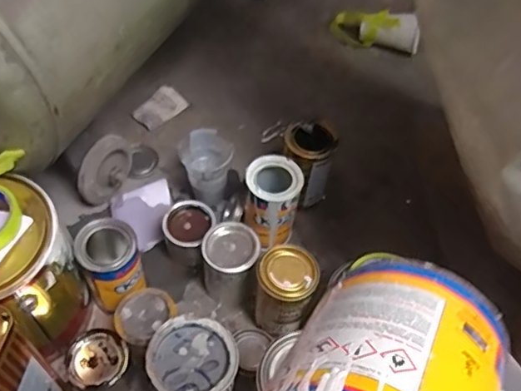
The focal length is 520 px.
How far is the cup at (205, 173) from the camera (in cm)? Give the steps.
Edges: (211, 128), (211, 208)
Real size ≈ 11.9 cm
Size in pixels = 208 - 128 = 80 px
Depth = focal length × real size / size in pixels = 520 × 11.9 / 80 = 77.3 cm
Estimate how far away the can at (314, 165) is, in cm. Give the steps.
Edges: (296, 123), (318, 202)
Real size ≈ 12.2 cm
Size in pixels = √((318 - 296)² + (202 - 123)²) = 82 px
Depth = focal length × real size / size in pixels = 520 × 12.2 / 82 = 77.4 cm
